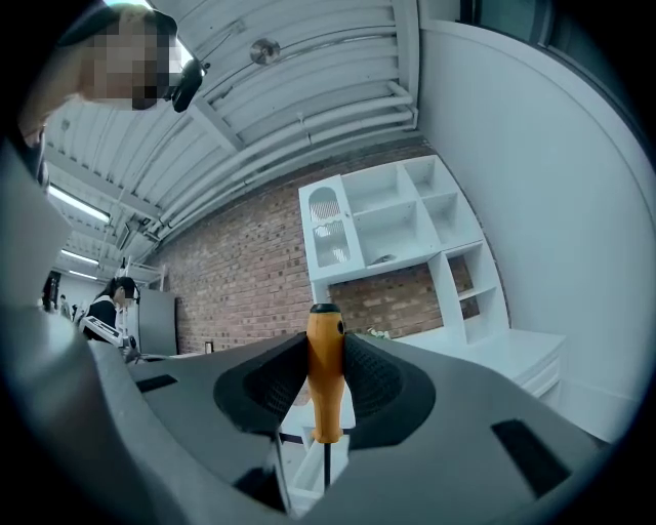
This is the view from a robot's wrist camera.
The screwdriver near [325, 394] — depth? Reply in plain English.
Answer:
About 0.094 metres from the camera.
How far back from the lens is the point at [424, 275]? Reply in plain English.
Answer:
Roughly 0.958 metres.
please estimate depth for the point at [226, 166]
Reply in plain English.
Answer:
Maybe 1.235 metres.
Seen from the camera, which is farther off, the point at [456, 337] or the point at [211, 298]? Reply in plain English.
Answer:
The point at [211, 298] is the more distant one.
The point at [259, 143]: how much farther than the point at [418, 300]? Reply in plain English.
Answer:
By about 0.200 metres.
What's the distance to the point at [263, 274] from the camera position? Reply in plain English.
Answer:
About 1.290 metres.
How much is the distance from the screwdriver near [325, 394] to the point at [226, 166]? Reply in plain English.
Answer:
The distance is about 1.847 metres.
